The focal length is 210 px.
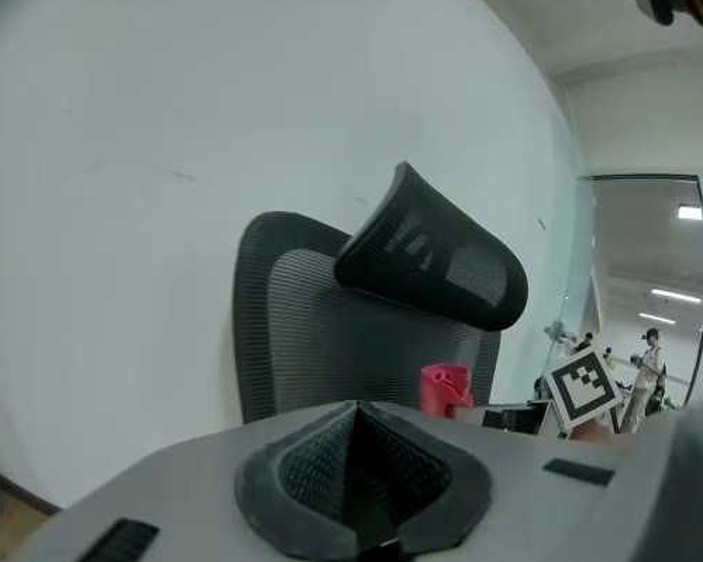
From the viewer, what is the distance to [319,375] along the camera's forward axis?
0.229 metres

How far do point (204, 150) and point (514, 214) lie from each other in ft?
2.642

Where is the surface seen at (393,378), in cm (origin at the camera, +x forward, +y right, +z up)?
(27.7, 6.0, -13.7)

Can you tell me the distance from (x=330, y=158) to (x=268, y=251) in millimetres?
211

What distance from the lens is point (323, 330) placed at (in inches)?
9.49

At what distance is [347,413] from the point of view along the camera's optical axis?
0.090 metres

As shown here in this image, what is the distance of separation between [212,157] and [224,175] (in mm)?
35

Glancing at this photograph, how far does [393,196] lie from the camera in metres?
0.178

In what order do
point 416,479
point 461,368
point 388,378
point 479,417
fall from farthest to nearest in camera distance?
point 388,378 → point 461,368 → point 479,417 → point 416,479

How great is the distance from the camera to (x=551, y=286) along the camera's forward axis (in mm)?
782

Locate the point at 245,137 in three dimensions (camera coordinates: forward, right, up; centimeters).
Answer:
(27.2, -15.8, 21.8)

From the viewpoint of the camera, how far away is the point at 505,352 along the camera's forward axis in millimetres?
625

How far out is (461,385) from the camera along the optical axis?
0.760 feet

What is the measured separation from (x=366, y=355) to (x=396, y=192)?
19.3cm

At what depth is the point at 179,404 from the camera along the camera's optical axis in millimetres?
246

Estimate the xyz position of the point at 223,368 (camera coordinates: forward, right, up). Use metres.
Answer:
(0.277, -0.195, -0.129)

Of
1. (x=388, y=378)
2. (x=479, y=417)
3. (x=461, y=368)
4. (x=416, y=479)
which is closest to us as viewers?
(x=416, y=479)

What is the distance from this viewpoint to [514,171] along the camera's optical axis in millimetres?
566

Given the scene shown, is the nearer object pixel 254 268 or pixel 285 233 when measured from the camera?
pixel 254 268

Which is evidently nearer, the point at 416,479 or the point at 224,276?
the point at 416,479

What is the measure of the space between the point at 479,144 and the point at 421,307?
52.2 centimetres

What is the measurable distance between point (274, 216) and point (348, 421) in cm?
20.8

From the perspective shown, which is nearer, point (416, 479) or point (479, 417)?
point (416, 479)
